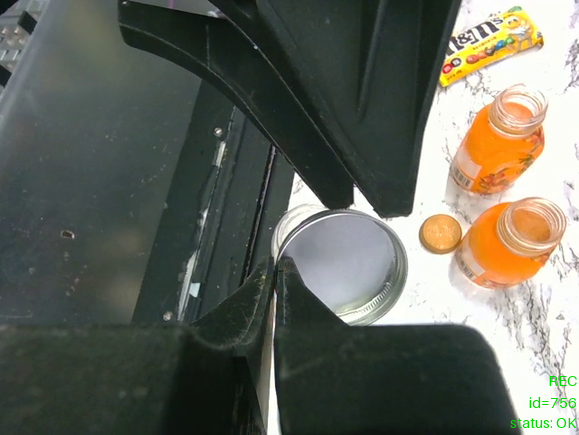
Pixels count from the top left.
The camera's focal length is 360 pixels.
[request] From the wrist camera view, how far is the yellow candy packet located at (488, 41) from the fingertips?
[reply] 409 mm
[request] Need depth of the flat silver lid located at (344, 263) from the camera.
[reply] 147 mm
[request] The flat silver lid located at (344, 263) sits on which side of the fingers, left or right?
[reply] Right
